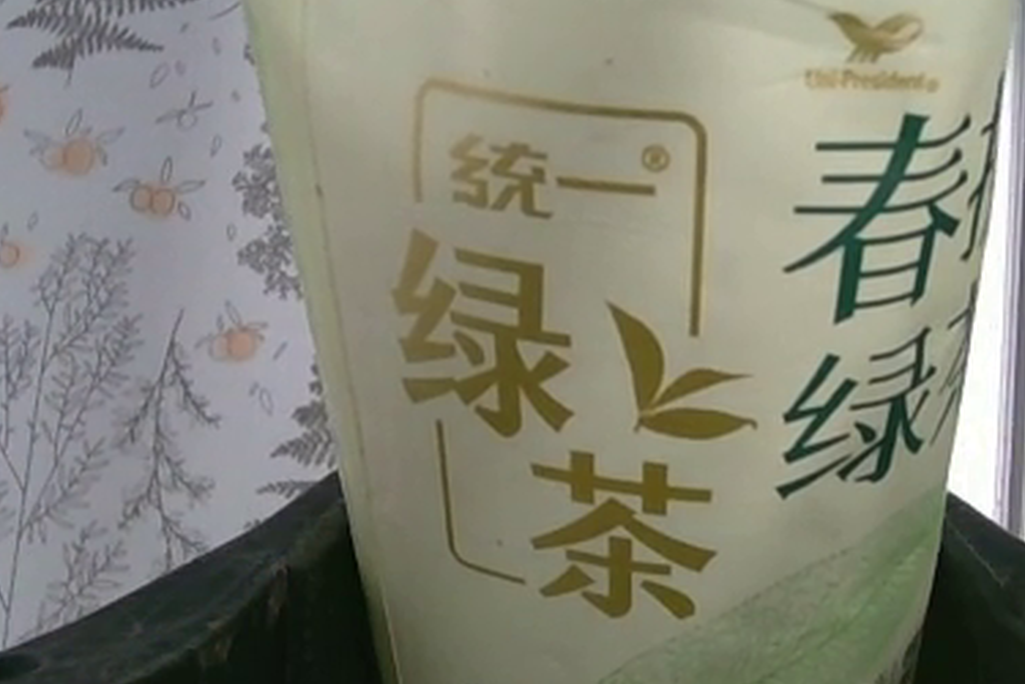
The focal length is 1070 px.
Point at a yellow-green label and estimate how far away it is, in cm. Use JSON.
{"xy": [638, 198], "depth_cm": 7.0}
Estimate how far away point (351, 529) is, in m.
0.103
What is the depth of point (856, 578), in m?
0.089
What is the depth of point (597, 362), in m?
0.076
